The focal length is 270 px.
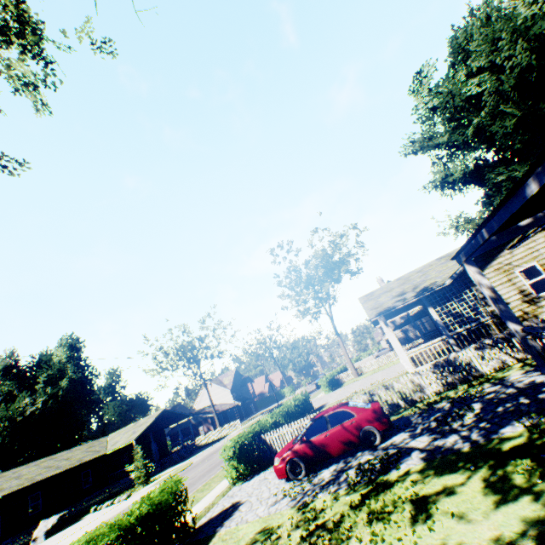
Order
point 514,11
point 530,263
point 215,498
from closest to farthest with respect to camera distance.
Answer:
point 215,498, point 530,263, point 514,11

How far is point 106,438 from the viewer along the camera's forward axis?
3791cm

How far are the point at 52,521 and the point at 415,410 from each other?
3096cm

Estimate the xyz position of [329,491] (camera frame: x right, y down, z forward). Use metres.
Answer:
(1.65, 6.41, 7.96)

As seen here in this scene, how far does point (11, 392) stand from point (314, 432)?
59850mm

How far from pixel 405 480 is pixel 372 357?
2481 inches

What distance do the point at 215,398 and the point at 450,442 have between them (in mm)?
63956

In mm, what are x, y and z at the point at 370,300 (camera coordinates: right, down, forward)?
(6955, 1974, 19438)

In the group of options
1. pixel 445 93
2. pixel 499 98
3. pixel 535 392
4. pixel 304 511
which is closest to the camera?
pixel 304 511

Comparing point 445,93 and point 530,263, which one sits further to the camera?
point 445,93

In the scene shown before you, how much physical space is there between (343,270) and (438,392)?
2569 centimetres

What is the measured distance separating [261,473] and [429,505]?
9.73 m

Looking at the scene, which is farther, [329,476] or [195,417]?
[195,417]

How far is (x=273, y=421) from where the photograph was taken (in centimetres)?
1819

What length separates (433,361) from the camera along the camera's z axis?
14.8 metres

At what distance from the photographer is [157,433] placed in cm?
4094

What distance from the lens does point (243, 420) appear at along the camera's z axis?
58906 millimetres

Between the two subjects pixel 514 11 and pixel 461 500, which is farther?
pixel 514 11

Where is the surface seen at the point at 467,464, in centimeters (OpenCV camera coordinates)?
(453, 445, 631)

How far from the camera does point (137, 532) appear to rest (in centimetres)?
779

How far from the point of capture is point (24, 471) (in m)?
28.4

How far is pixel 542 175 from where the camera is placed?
3.82 m

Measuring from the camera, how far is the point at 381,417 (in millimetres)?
10133
